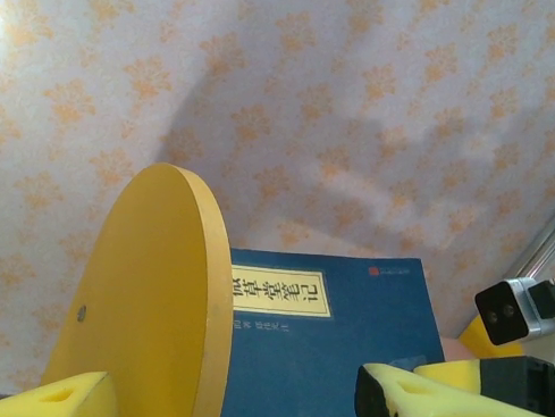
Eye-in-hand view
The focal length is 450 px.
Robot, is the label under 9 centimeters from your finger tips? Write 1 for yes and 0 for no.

0

